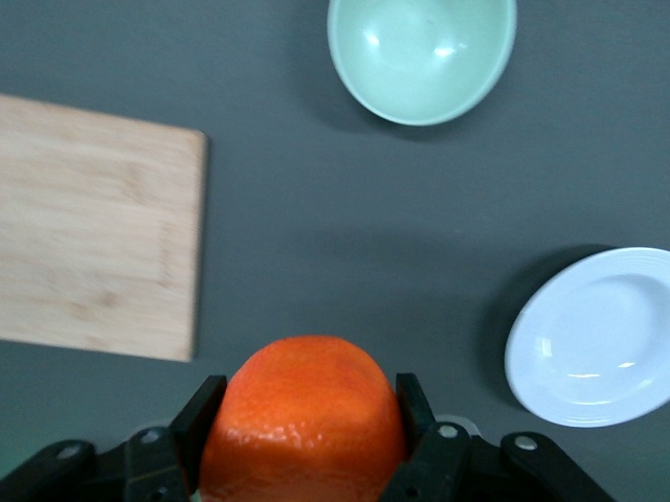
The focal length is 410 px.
Give the pixel coordinates of an orange. Answer: 305,419
How far off is pixel 81,81 from pixel 350,18? In centimeters, please. Answer: Around 23.3 cm
Would you say pixel 544,284 sits under 20 cm away from the camera? Yes or no? Answer: No
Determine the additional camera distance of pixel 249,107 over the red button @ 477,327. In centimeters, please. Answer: No red button visible
